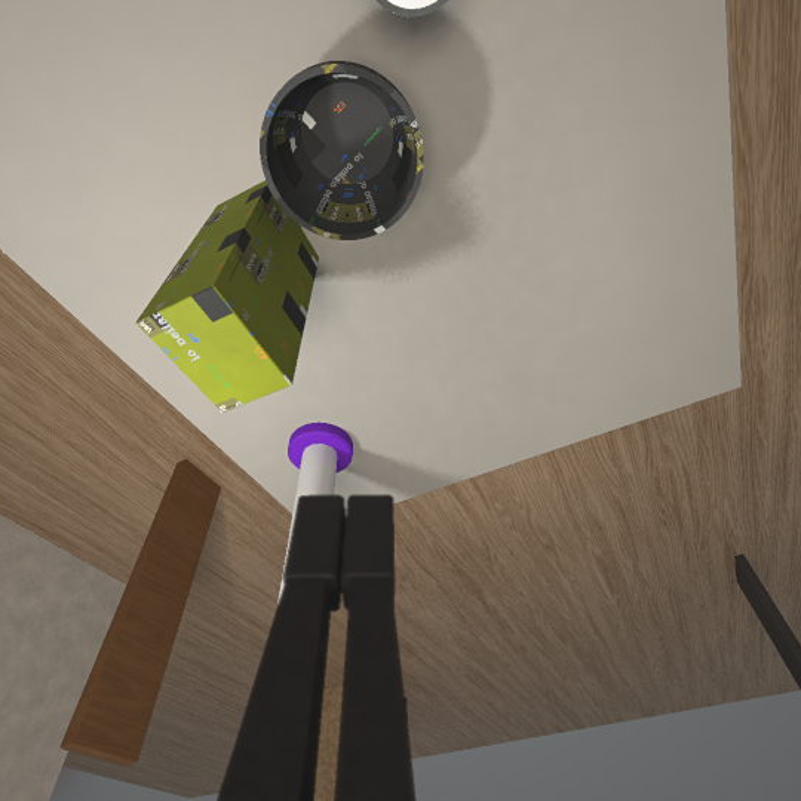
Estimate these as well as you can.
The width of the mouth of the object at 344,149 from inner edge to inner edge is 4.5 inches.
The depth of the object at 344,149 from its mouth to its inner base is 3.1 inches.
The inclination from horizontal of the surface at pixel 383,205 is 81°.
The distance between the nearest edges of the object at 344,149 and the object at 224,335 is 0.8 inches.
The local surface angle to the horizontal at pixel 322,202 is 76°.
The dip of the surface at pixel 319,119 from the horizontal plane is 0°.
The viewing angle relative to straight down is 41°.
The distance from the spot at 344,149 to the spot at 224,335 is 9.0 inches.
